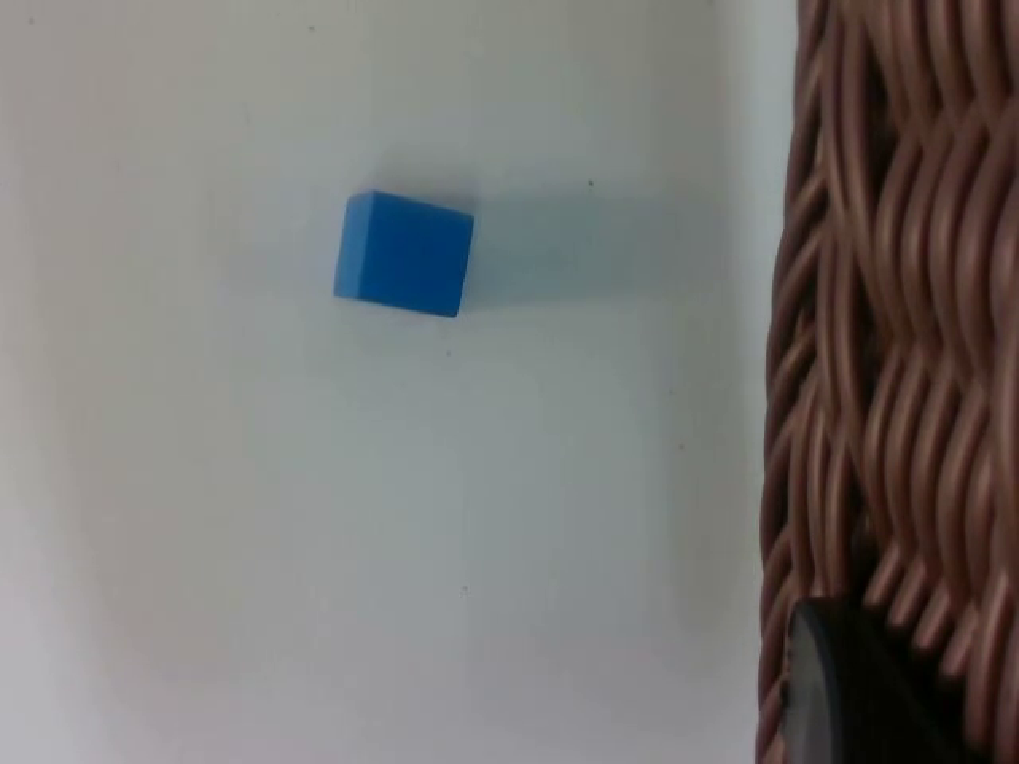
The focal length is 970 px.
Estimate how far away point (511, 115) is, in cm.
30.0
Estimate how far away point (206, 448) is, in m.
0.273
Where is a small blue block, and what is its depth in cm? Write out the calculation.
Pixel: (405, 247)
Edges: (342, 241), (466, 264)
Apparent span = √((466 − 342)² + (264 − 241)²) = 126 px
Physical span ≈ 3.6 cm
Distance = focal length × physical span ÷ apparent span = 970 × 3.6 ÷ 126 = 27.7 cm
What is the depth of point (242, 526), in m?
0.279
